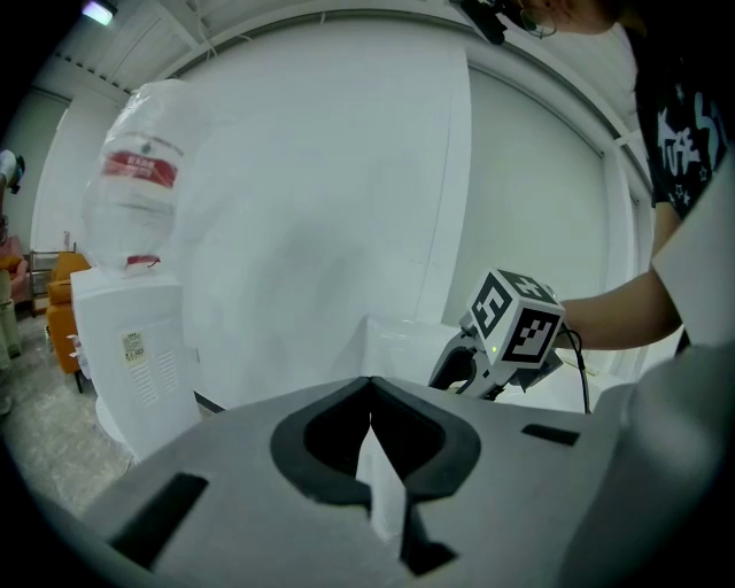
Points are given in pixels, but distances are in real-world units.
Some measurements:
Q: distance between the spot at [404, 294] and the spot at [236, 301]? Tell me briefly.
Close to 65.6 centimetres.
Going by depth from the camera, is the spot at [447, 167] the nearer one relative to the spot at [409, 399]?
No
Find the distance between the spot at [404, 294] and the camera. Tell me briefly.
Estimated at 57.0 centimetres.
Distance of the spot at [447, 167] relative to the spot at [528, 270]? Tell me briefly.
Around 64.9 centimetres, point to point.
Distance, the spot at [326, 396] to the spot at [409, 399]? Tell me briefly.
4.1 centimetres or so.
For this image, determine the depth of the spot at [528, 270]. Tell me briefly.
68.8 centimetres.
Of the spot at [326, 396] and the spot at [374, 302], which has the smaller depth? Tell me briefly.
Closer: the spot at [326, 396]
Find out if the spot at [236, 301] is farther than 100 centimetres from the camera
No
